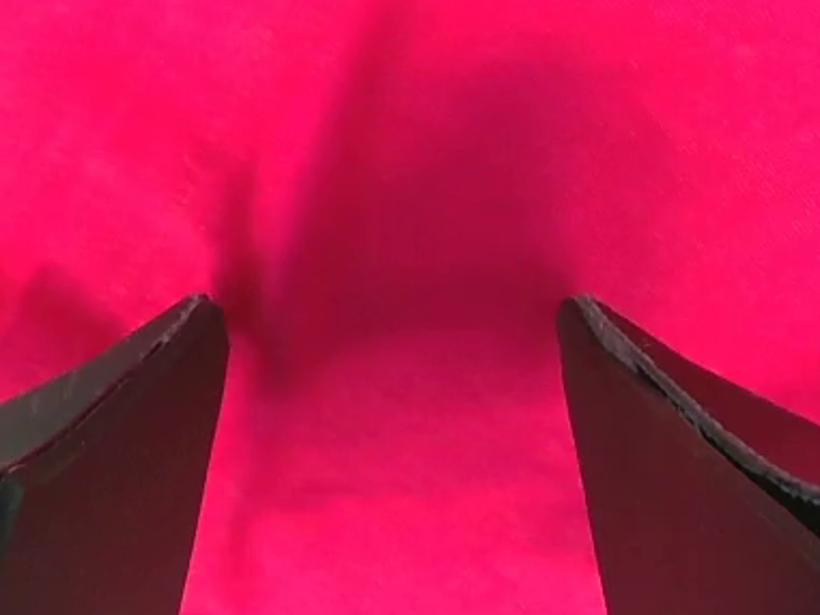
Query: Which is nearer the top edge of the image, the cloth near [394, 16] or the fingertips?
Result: The cloth near [394, 16].
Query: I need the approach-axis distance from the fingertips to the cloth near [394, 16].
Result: Roughly 2.7 centimeters.
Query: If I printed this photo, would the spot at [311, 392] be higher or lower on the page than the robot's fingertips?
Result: Lower.
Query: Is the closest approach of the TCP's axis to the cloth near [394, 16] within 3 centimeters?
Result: No.
